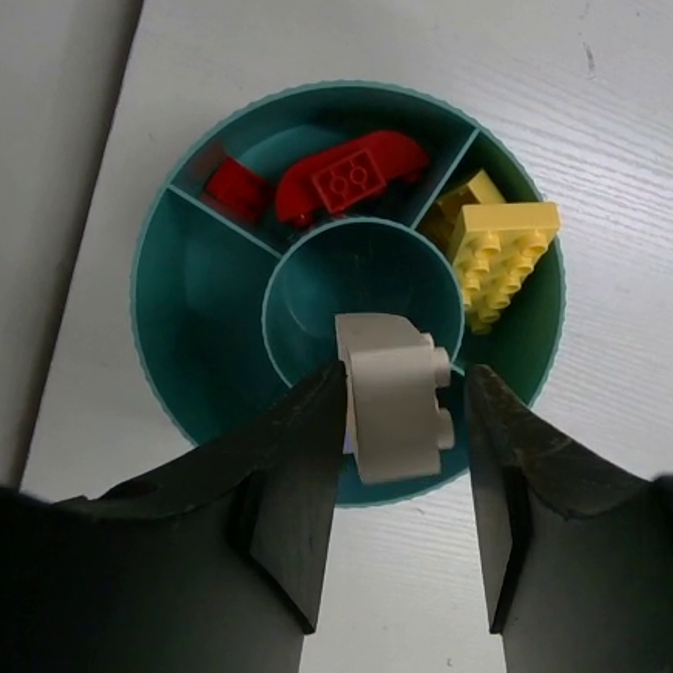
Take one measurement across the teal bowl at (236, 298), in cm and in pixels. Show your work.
Real span ≈ 14.7 cm
Opposite edges: (154, 203), (548, 369)
Span in pixels = √((548 − 154)² + (369 − 203)²) = 428 px
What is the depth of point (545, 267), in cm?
22.5
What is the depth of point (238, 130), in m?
0.21
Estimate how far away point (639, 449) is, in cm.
34.5
